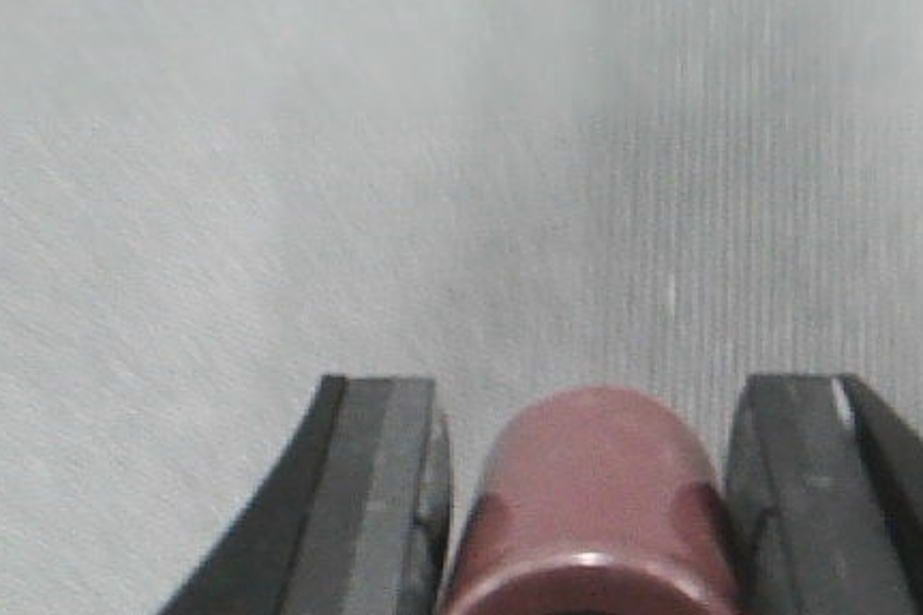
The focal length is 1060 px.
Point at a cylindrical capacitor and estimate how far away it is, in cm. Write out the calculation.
Location: (592, 603)
Edge pixels: (461, 551), (727, 551)
Apparent span = 727 - 461 = 266 px
True span ~ 2.4 cm
Depth = focal length * true span / apparent span = 1060 * 2.4 / 266 = 9.6 cm
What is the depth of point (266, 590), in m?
0.08
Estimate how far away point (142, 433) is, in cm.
21.4
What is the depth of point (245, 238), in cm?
22.3
